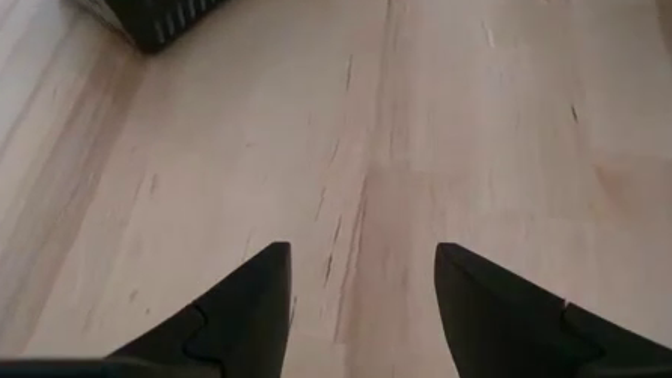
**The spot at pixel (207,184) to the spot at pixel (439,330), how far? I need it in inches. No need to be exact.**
4 inches.

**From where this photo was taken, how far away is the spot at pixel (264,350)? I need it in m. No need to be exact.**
0.08 meters.

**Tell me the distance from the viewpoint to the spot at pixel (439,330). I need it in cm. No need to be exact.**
17 centimeters.

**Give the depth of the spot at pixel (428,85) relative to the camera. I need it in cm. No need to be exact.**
22 centimeters.

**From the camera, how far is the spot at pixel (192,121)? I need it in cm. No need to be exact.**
22 centimeters.

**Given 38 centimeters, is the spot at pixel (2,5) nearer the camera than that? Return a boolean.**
True

